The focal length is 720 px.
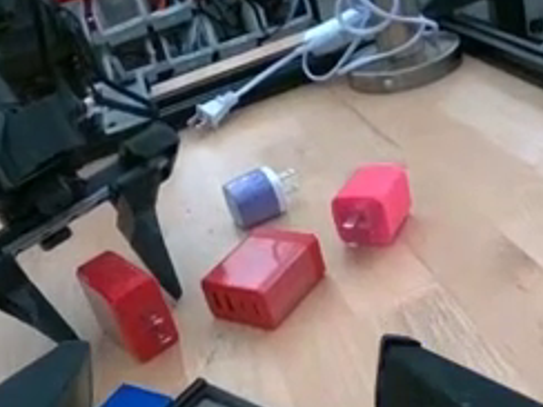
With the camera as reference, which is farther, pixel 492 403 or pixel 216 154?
pixel 216 154

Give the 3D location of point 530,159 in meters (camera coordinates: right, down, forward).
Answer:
(0.159, -0.027, 0.480)

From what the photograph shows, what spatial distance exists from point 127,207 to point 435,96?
0.292m

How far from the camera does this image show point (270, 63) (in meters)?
0.769

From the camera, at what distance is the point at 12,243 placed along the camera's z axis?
403 mm

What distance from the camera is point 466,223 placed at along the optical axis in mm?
434

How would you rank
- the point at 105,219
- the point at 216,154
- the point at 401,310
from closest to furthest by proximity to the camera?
the point at 401,310 < the point at 105,219 < the point at 216,154

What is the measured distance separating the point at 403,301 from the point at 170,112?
1.269 ft

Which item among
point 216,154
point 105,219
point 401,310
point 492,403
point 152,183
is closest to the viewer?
point 492,403

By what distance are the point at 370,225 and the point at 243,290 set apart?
0.088 metres

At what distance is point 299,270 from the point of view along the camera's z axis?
1.310ft

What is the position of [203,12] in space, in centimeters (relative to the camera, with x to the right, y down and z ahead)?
(-22.7, -61.4, 234.8)

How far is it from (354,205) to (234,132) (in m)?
0.258

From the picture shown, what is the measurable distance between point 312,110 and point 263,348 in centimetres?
32.5

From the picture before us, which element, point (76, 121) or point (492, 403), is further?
point (76, 121)

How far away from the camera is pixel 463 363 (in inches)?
13.13

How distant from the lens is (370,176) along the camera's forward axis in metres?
0.444

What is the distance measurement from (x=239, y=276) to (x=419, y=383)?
0.306 m

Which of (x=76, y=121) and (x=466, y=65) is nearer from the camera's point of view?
(x=76, y=121)

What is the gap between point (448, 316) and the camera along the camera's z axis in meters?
0.364

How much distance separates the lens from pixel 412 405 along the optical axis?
0.094 m

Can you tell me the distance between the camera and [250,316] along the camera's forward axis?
393 millimetres

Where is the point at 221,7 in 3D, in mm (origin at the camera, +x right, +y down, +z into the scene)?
(-169, -623, 2341)
